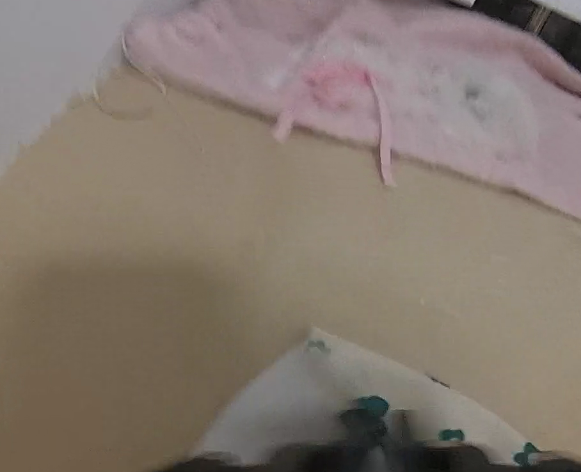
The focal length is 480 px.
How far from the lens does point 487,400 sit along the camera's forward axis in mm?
209

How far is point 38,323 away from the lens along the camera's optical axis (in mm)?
188

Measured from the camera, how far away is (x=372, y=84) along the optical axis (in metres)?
0.390

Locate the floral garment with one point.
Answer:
(353, 378)

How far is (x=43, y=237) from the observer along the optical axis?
0.223m

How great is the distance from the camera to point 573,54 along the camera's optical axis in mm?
569

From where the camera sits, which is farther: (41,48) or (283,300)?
(41,48)

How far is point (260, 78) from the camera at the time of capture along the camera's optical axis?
0.361 metres

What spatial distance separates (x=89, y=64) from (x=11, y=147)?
96mm

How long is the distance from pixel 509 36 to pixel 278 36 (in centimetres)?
29.2

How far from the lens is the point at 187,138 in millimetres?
307

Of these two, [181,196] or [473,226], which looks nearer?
[181,196]

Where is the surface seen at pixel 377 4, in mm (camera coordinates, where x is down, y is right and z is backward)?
(-276, 89, -515)

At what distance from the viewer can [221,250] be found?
0.243 metres

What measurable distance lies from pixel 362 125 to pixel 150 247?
18.9cm

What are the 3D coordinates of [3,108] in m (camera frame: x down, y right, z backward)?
(-0.082, -0.174, -0.244)

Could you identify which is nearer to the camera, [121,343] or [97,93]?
[121,343]

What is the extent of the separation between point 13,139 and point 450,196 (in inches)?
11.72
